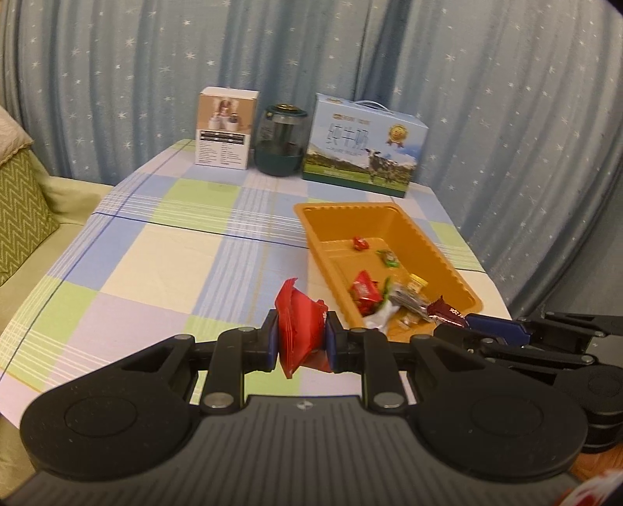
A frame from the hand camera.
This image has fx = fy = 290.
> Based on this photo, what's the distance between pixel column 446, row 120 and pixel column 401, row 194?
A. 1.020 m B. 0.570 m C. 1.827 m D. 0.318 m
D.
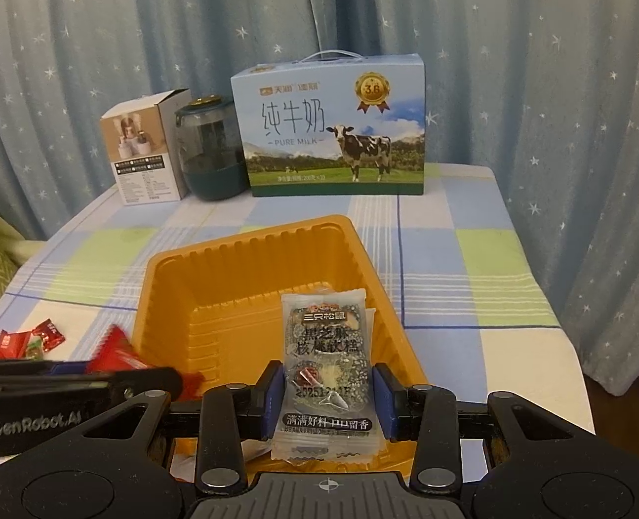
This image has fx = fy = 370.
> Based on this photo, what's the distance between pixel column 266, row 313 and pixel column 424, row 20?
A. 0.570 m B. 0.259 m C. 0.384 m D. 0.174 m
A.
